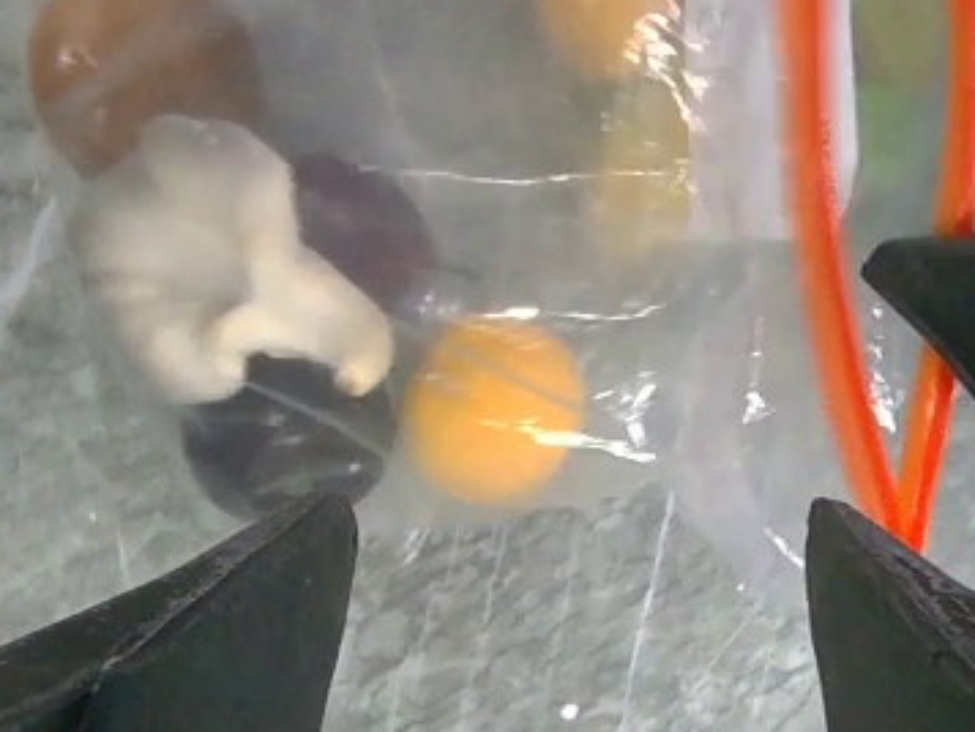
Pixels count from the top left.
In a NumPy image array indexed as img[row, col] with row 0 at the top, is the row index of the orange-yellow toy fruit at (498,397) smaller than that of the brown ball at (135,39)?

no

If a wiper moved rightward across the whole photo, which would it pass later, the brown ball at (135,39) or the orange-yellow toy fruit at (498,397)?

the orange-yellow toy fruit

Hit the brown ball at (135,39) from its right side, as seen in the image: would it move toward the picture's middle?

no

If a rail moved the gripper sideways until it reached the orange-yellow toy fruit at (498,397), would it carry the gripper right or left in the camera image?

left

